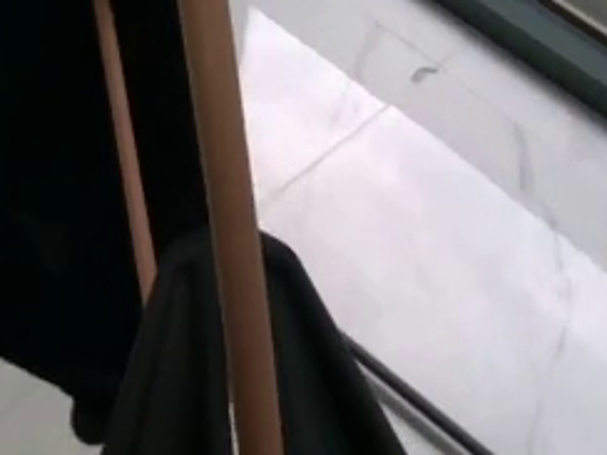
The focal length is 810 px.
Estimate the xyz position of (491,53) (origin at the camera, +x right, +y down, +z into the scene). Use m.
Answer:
(0.305, -0.290, 1.444)

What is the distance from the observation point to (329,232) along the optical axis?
3.997 ft

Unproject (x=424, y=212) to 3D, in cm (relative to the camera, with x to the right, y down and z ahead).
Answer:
(17.4, -2.1, 126.2)

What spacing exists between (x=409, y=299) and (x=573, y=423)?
10.49 inches

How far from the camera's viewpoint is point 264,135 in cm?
128.9

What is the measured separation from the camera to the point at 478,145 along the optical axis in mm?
1343

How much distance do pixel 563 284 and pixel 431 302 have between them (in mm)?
197

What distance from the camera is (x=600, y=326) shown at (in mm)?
1211

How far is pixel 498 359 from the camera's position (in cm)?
116.0

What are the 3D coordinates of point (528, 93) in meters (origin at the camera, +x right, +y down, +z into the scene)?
(0.357, -0.217, 1.411)

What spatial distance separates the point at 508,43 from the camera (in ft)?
4.71

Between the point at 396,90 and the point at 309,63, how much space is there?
14.9 cm

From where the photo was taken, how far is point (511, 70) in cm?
143.0

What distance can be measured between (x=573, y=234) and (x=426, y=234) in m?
0.22

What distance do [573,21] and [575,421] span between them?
26.23 inches

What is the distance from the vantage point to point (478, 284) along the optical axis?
3.985 feet

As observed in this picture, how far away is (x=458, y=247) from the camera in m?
1.24

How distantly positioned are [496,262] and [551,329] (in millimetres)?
121
